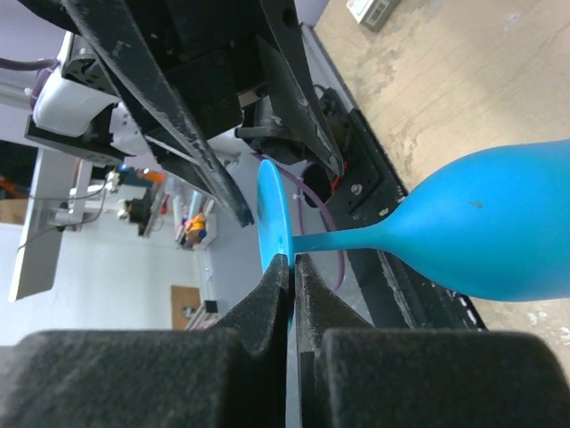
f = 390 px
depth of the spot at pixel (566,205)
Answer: Its depth is about 15.6 centimetres.
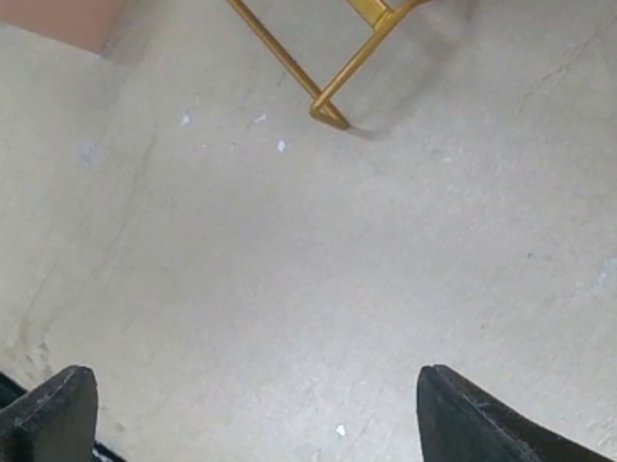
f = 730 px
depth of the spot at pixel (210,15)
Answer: Its depth is about 45.4 centimetres.
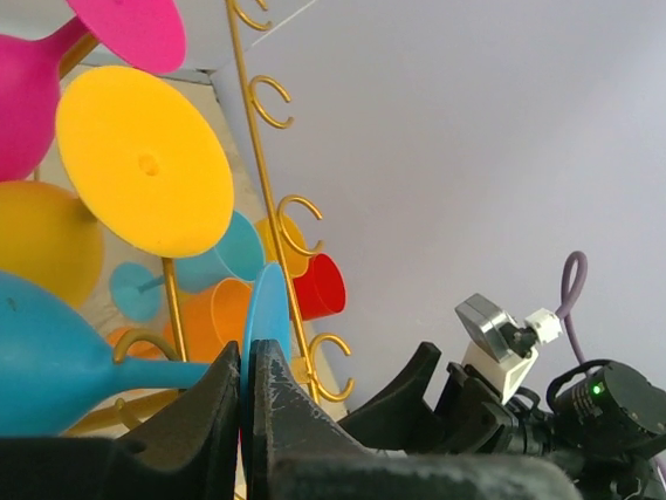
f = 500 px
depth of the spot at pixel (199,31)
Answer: Its depth is about 77.9 centimetres.
